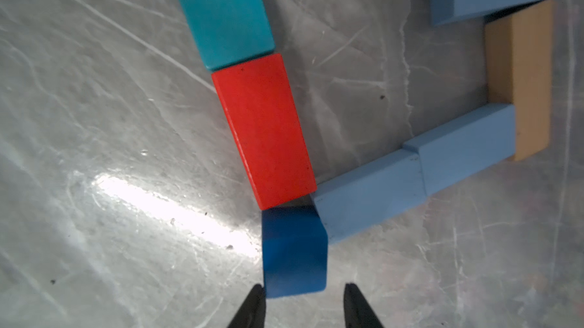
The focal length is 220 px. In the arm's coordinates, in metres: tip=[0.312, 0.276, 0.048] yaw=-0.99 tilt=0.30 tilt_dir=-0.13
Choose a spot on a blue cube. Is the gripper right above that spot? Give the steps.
Blue cube: pixel (293, 252)
Spot straight below the gripper: (301, 291)
Error right in the picture ≈ -0.003 m
Error up in the picture ≈ 0.019 m
Picture right, in the arm's axes = (cos(yaw), sin(yaw)) = (cos(-0.99), sin(-0.99)) = (0.549, -0.836)
Picture up, in the arm's axes = (-sin(yaw), cos(yaw)) = (0.836, 0.549)
Move = error right × picture right + error up × picture up = -0.003 × (0.549, -0.836) + 0.019 × (0.836, 0.549) = (0.014, 0.013) m
New position = tip + move = (0.312, 0.276) + (0.014, 0.013) = (0.326, 0.289) m
Distance to move = √(0.014² + 0.013²) = 0.019 m
Lined up (within 0.02 m)? 0.019 < 0.02, so yes
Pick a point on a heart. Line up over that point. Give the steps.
Heart: pixel (263, 127)
Spot straight below the gripper: (301, 291)
Error right in the picture ≈ -0.014 m
Error up in the picture ≈ 0.068 m
Picture right, in the arm's axes = (cos(yaw), sin(yaw)) = (cos(-0.99), sin(-0.99)) = (0.549, -0.836)
Picture up, in the arm's axes = (-sin(yaw), cos(yaw)) = (0.836, 0.549)
Move = error right × picture right + error up × picture up = -0.014 × (0.549, -0.836) + 0.068 × (0.836, 0.549) = (0.049, 0.049) m
New position = tip + move = (0.312, 0.276) + (0.049, 0.049) = (0.361, 0.325) m
Distance to move = √(0.049² + 0.049²) = 0.069 m
Lined up already (within 0.02 m)? 0.069 ≥ 0.02, so no
